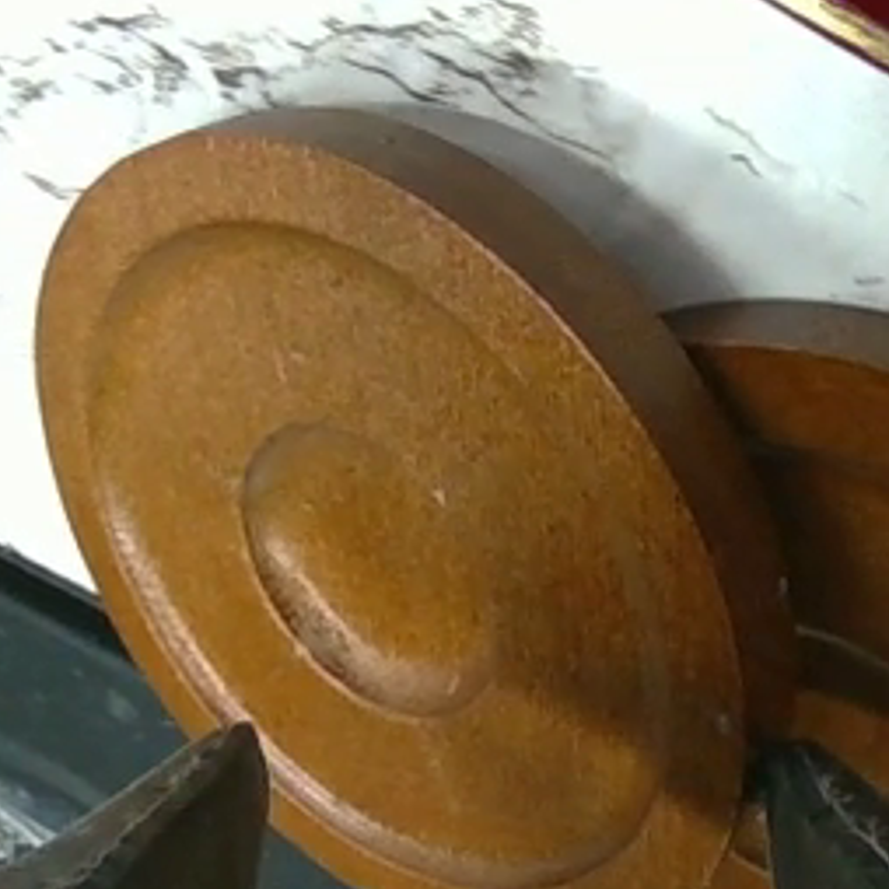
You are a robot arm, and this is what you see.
the grooved wooden coaster at column 418, row 509 grasp width (millimeters) = 102
camera depth of the grooved wooden coaster at column 418, row 509 (millimeters) = 152
